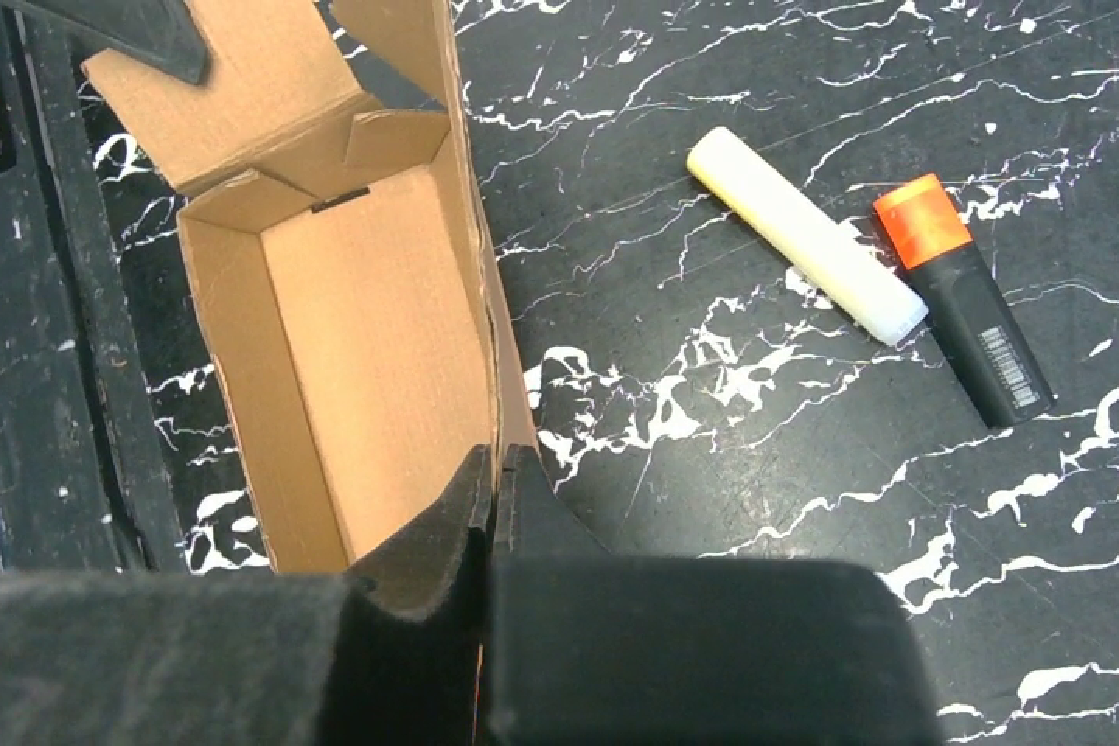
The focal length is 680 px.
(1) Out of the paper box and the orange-capped black marker, which one is the farther away?
Solution: paper box
(2) Guess the length of the orange-capped black marker. (in cm) Just the number.
Solution: 10.3
(3) What's the spatial distance between the paper box at (331, 221) and the orange-capped black marker at (978, 333)? (in cm) Just the number.
Solution: 27.8
